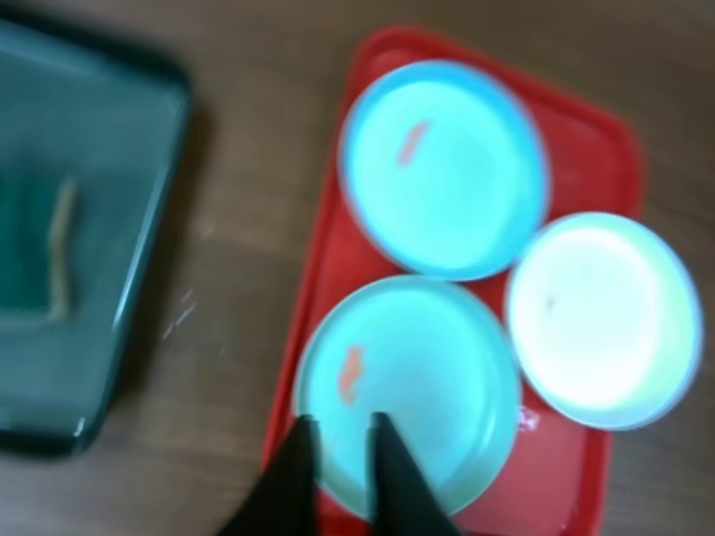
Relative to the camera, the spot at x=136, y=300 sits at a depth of 0.330 meters.
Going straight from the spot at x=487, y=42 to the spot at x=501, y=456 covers 0.367 meters.
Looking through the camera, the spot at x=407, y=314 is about 0.386 meters away.
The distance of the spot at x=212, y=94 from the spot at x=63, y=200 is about 0.133 meters.
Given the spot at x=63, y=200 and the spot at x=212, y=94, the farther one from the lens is the spot at x=212, y=94.
